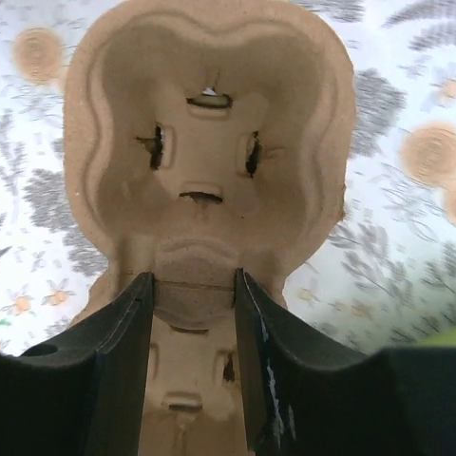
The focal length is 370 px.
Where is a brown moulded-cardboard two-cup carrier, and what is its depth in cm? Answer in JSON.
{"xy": [210, 108], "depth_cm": 17.6}
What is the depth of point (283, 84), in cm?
15.3
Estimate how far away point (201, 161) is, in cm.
18.1
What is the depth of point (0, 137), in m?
0.292
